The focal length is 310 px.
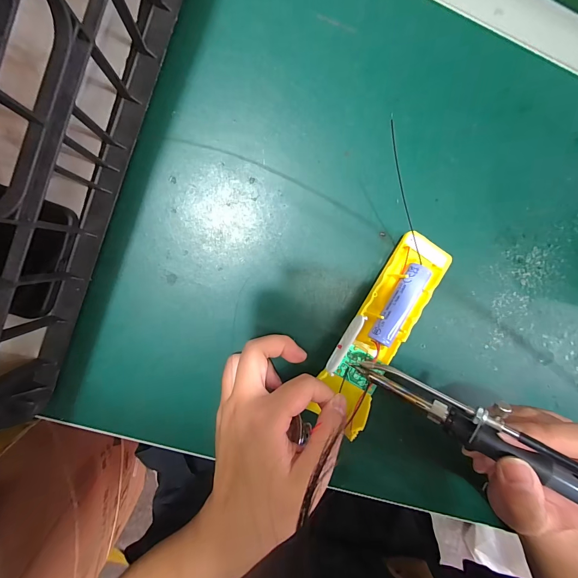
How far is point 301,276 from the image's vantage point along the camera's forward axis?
0.821 feet

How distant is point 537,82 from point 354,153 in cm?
16.2

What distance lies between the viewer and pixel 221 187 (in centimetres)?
23.5

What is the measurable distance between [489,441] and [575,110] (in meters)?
0.28

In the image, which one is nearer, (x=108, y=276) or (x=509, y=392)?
(x=108, y=276)

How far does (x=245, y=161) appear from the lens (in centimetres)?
23.6

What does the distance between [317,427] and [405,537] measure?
10.14 inches

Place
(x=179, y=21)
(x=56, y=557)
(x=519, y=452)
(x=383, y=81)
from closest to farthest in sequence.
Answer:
(x=519, y=452) → (x=179, y=21) → (x=383, y=81) → (x=56, y=557)

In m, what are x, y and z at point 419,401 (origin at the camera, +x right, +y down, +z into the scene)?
(0.086, 0.074, 0.203)

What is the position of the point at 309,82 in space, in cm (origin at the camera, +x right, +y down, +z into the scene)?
(1.6, -15.9, 23.6)

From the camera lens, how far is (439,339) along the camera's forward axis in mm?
269

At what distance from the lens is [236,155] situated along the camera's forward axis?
235mm

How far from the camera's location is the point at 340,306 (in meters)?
0.25

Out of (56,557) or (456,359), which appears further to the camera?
(56,557)

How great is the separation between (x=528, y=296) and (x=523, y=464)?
164mm

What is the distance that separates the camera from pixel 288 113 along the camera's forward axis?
0.24m

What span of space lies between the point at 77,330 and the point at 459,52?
36.4cm

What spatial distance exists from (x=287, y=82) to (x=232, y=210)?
106 millimetres

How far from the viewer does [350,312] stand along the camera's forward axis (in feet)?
0.83

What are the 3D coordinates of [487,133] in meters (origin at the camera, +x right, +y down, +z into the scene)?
(0.165, -0.130, 0.256)

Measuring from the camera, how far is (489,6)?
0.24 m

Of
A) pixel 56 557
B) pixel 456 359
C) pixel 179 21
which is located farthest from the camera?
pixel 56 557

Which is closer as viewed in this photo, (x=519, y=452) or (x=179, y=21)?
(x=519, y=452)
